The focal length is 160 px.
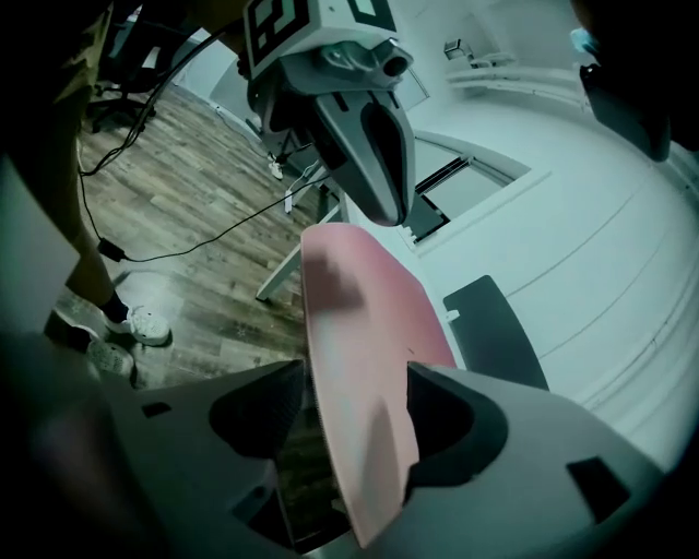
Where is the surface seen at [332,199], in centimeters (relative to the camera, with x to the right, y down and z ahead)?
(-27.8, -124.8, 250.8)

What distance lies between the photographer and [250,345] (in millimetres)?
654

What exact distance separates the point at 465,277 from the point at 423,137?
2.163 m

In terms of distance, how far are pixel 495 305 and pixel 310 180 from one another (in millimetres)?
1650

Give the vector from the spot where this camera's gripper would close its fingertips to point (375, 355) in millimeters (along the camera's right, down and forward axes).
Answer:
(30, 20, 35)

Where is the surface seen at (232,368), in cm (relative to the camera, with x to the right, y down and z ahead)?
(-48.5, 38.0, 54.0)

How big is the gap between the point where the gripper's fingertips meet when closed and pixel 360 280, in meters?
0.098

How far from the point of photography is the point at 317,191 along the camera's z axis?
2282 millimetres

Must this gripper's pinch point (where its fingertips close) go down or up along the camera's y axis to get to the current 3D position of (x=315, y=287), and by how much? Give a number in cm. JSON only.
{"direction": "up", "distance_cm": 4.1}

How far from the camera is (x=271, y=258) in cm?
101.9

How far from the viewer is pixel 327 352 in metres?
0.129

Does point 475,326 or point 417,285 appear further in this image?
point 475,326

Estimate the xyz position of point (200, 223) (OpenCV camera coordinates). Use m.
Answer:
(-0.823, -0.293, 0.699)

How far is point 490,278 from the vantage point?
539 millimetres

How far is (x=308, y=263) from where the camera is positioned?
0.629 ft

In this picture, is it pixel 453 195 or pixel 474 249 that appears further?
pixel 453 195

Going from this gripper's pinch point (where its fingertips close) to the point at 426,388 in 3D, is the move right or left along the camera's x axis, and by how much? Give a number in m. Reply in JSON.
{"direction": "right", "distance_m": 0.045}

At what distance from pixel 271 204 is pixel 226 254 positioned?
2.379 ft

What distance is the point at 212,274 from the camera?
2.158ft

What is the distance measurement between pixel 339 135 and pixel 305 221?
1653 millimetres

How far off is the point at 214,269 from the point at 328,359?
2.820ft

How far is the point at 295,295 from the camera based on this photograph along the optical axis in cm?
102.3

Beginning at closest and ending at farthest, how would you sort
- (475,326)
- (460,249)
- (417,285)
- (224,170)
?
(417,285) < (475,326) < (460,249) < (224,170)

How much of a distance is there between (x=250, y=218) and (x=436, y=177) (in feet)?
5.422

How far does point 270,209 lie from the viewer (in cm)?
125.1

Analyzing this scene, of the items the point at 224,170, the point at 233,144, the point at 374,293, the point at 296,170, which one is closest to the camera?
the point at 374,293

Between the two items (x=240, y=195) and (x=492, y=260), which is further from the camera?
(x=240, y=195)
